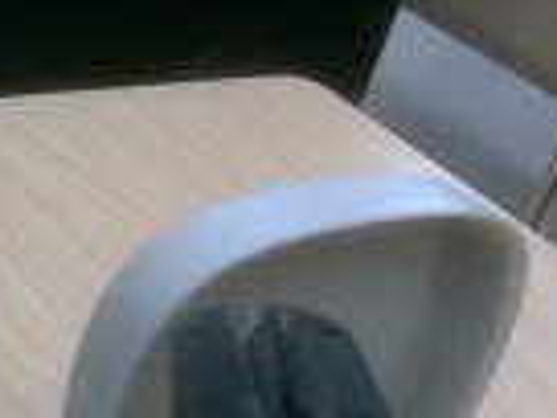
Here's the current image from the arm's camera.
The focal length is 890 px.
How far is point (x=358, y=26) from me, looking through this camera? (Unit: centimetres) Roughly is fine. I'd say 146 centimetres.
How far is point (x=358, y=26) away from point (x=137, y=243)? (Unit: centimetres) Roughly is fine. roughly 109 centimetres
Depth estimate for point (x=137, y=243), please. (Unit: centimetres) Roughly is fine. 42 centimetres.
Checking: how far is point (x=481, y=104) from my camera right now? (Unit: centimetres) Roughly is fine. Estimated at 234 centimetres.
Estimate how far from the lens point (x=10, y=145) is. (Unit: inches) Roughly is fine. About 18 inches from the camera.
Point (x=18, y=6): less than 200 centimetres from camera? yep
